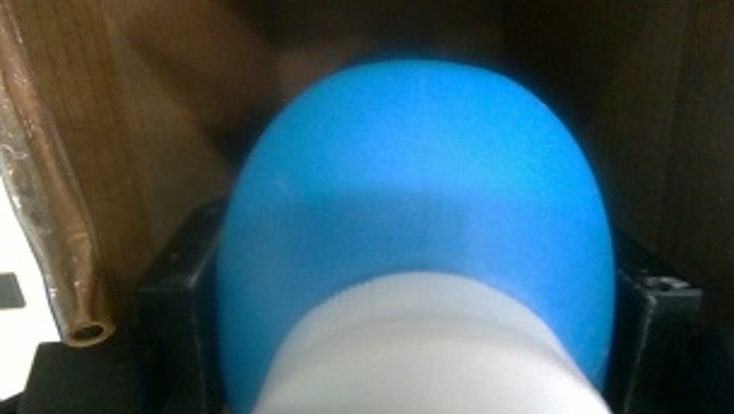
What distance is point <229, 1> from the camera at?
Around 0.151 metres.
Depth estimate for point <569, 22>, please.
The camera is 0.145 metres from point <569, 22>.
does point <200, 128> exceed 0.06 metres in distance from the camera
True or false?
true
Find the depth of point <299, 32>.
Roughly 0.212 metres from the viewpoint.
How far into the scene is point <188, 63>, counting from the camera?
Roughly 0.115 metres.
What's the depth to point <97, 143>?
Estimated at 0.076 metres.
